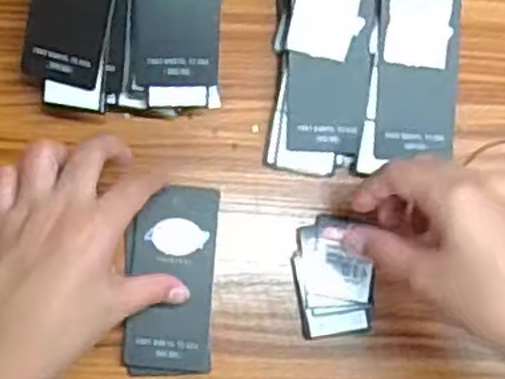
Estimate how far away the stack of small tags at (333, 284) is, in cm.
47.7
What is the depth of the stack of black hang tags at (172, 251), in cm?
47.6
